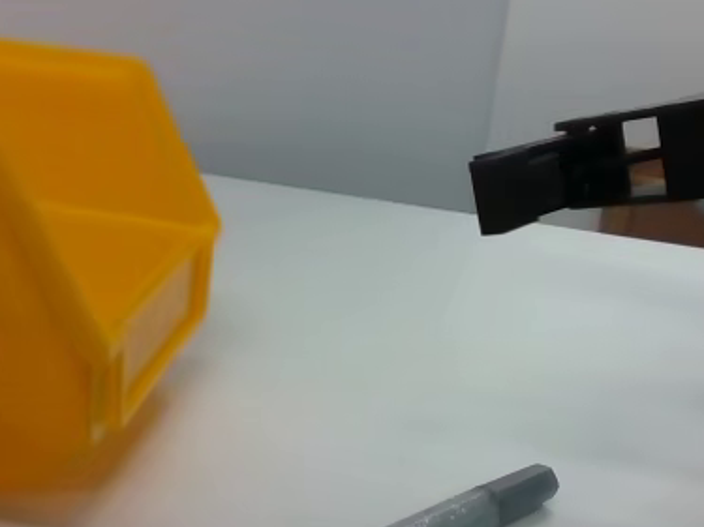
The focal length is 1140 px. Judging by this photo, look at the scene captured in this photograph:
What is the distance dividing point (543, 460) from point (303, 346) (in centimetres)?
12.3

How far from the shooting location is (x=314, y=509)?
36.6 cm

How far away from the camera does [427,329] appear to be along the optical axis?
0.53m

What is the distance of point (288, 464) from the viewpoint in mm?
392

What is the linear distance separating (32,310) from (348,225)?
37.7 centimetres

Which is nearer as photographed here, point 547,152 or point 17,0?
point 547,152

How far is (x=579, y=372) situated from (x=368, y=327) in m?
0.10

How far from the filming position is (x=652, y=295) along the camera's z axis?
0.62 m

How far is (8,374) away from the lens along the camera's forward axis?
326mm

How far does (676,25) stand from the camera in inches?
79.23

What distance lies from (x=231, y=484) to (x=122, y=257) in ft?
0.36

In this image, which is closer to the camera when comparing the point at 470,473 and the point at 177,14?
the point at 470,473

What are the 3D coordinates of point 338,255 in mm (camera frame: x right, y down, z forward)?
(-7, -4, 623)

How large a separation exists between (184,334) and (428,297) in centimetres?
19.1

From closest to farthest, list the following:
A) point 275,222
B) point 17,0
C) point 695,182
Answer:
1. point 695,182
2. point 275,222
3. point 17,0

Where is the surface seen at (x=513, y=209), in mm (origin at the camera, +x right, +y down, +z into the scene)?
(42, -14, 306)

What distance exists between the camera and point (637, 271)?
0.66 meters

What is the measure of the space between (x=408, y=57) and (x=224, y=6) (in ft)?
0.45

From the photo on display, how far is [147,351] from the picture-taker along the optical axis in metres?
0.38

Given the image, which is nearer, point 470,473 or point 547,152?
point 547,152

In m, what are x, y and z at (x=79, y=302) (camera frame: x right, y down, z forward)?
(-0.076, 0.011, 0.314)

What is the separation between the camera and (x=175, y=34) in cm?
81.6

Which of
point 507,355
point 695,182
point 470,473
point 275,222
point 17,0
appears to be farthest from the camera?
point 17,0
